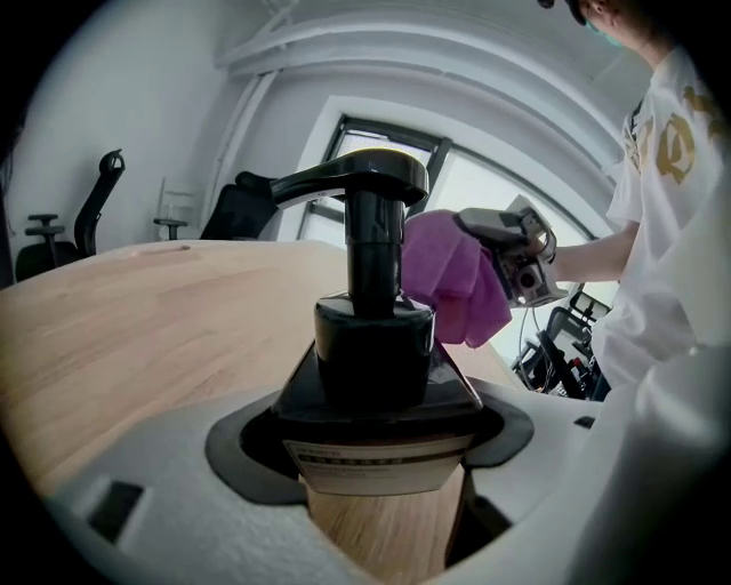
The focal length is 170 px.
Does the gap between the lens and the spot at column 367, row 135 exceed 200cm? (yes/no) no
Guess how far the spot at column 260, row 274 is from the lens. 28.4cm
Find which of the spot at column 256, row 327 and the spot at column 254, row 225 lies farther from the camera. the spot at column 254, row 225
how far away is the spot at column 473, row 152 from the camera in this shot 102.2cm
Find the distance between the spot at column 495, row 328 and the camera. 16.6cm
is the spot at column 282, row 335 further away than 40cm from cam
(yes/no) no
